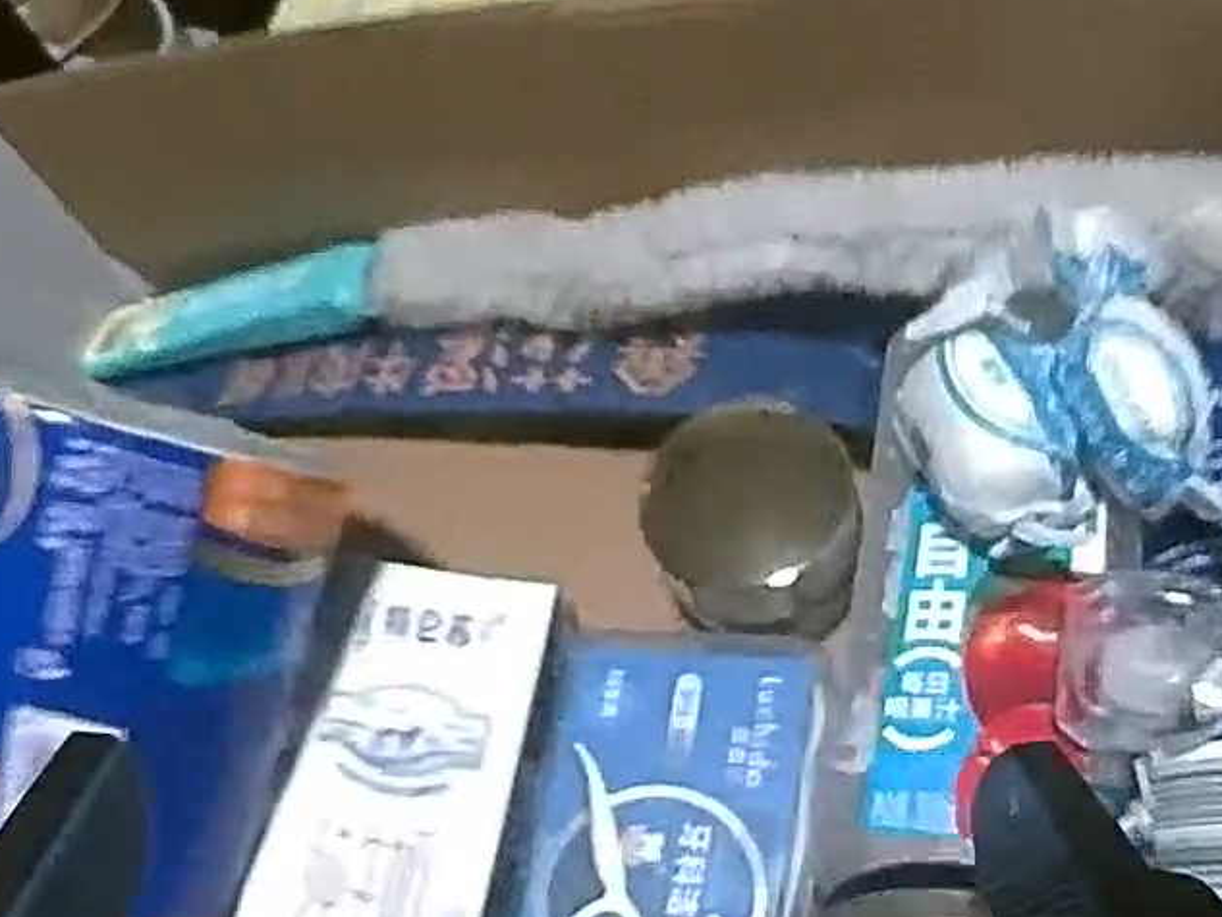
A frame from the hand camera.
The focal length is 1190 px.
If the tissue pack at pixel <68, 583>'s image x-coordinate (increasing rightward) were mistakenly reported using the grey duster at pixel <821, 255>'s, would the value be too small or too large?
Too large.

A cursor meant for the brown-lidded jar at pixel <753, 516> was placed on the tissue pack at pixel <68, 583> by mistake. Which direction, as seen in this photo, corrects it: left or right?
Right.

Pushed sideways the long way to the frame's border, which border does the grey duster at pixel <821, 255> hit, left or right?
Left.

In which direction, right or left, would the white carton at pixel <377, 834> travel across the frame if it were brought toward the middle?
Right.

